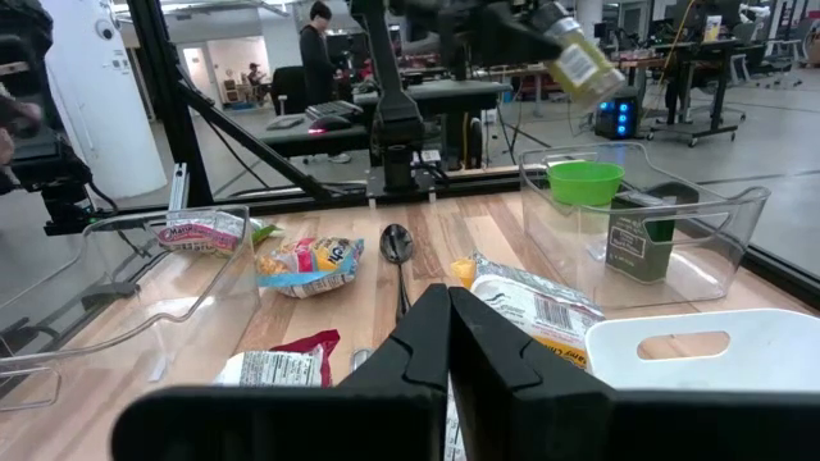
1. How far forward until the jaws are level with the yellow-green label at (583,58)?
a: 32.3 centimeters b: 50.0 centimeters
a
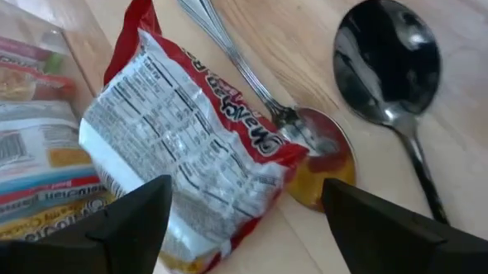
2. How far forward until the jaws are level with the packet at (243,232)?
a: 2.8 centimeters b: 1.3 centimeters c: 5.7 centimeters
b
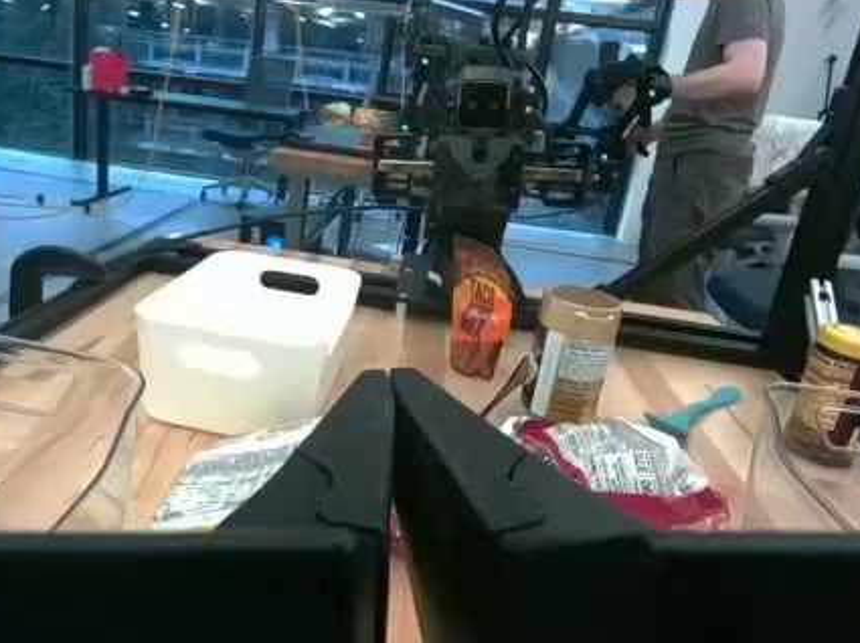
3. How far forward until the jaws are level with the brown jar at (573,352)?
a: 17.9 centimeters b: 34.7 centimeters c: 4.7 centimeters d: 9.2 centimeters
b
